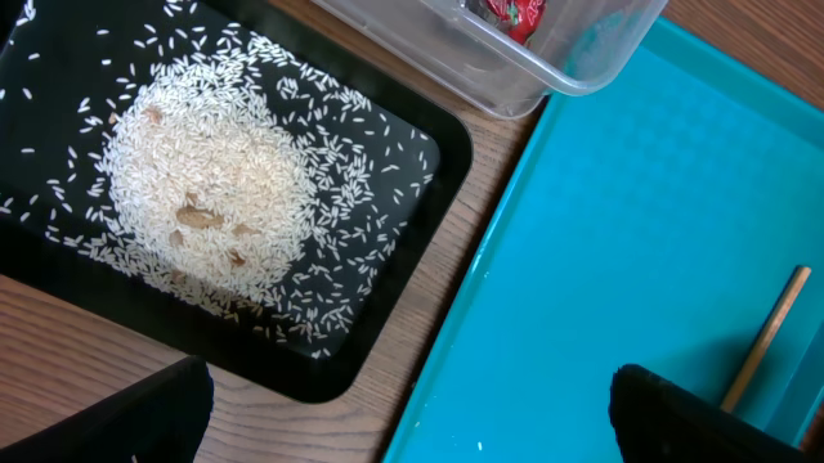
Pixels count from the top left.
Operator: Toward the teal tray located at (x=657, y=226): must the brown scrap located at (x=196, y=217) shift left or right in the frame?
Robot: Right
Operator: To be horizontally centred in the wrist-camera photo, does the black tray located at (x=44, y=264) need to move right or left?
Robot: Right
